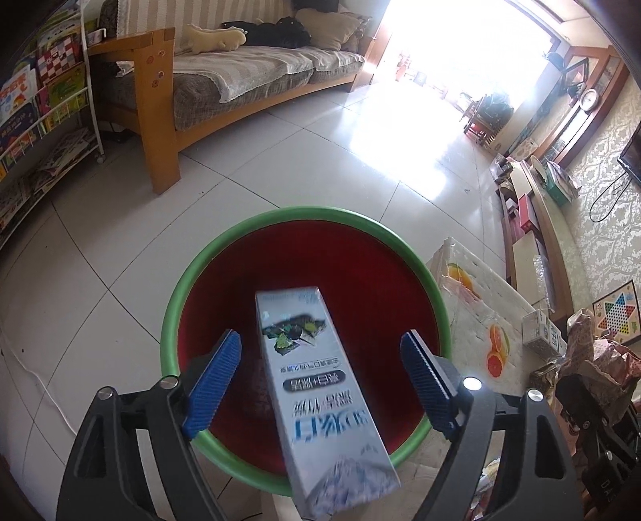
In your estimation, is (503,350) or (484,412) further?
(503,350)

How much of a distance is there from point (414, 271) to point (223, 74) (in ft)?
2.835

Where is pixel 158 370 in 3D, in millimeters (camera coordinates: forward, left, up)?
(485, 411, -253)

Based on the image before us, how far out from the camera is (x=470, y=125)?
227.9 cm

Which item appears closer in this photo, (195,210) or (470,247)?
(195,210)

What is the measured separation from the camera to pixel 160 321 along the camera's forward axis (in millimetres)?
547

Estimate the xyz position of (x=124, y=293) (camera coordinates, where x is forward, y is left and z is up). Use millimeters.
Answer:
(542, 566, -67)

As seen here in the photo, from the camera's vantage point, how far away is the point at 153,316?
545 mm

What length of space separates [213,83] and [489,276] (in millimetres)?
901

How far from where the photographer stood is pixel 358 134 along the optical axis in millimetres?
1320

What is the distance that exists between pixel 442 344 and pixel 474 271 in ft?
0.573

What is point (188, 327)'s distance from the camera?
0.561ft

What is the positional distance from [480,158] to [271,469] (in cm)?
286.0

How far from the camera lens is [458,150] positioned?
1.842 meters

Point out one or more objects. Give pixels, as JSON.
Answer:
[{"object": "grey toothpaste box", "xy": [316, 385]}]

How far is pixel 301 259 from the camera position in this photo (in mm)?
270

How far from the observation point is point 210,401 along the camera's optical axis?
76mm

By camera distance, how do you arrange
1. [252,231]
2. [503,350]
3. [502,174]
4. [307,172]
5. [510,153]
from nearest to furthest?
[252,231]
[503,350]
[307,172]
[502,174]
[510,153]
